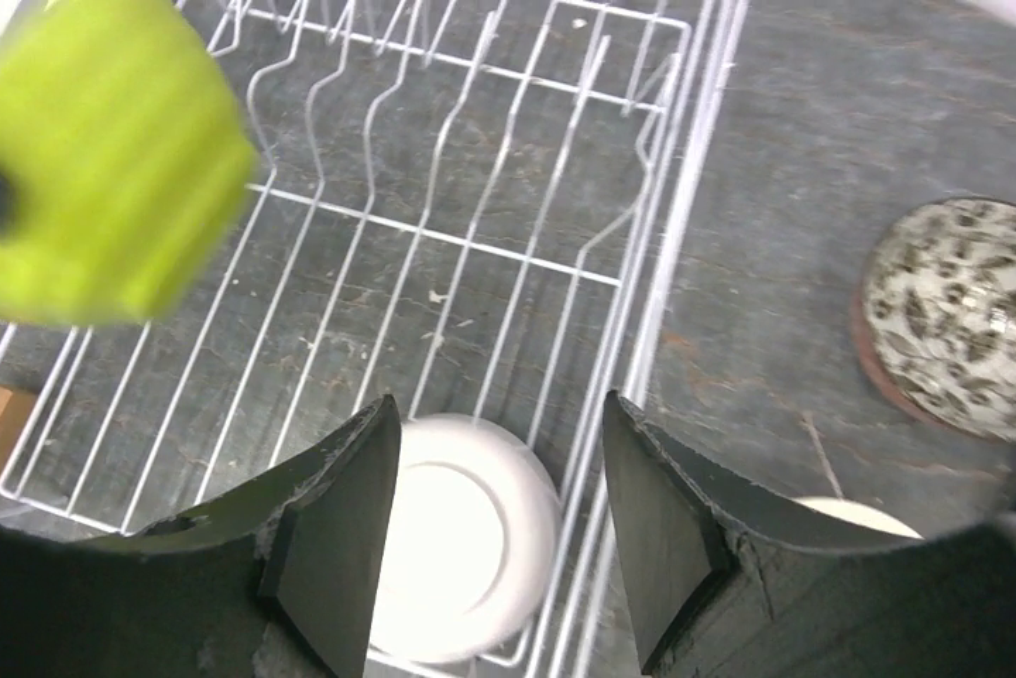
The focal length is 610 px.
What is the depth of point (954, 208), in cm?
29.2
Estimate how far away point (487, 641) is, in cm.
24.7
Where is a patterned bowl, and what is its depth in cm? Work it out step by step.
Position in the image: (981, 297)
Edge pixels: (979, 198), (979, 435)
Size in pixels = 435 - 198 = 237 px
Physical size ≈ 11.4 cm
Distance from the camera = focal length × physical size / size in pixels = 610 × 11.4 / 237 = 29.3 cm
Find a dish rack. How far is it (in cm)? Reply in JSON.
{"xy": [445, 253], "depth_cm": 35.2}
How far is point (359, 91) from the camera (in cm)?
38.2
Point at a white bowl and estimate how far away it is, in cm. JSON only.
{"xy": [473, 521], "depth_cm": 24.1}
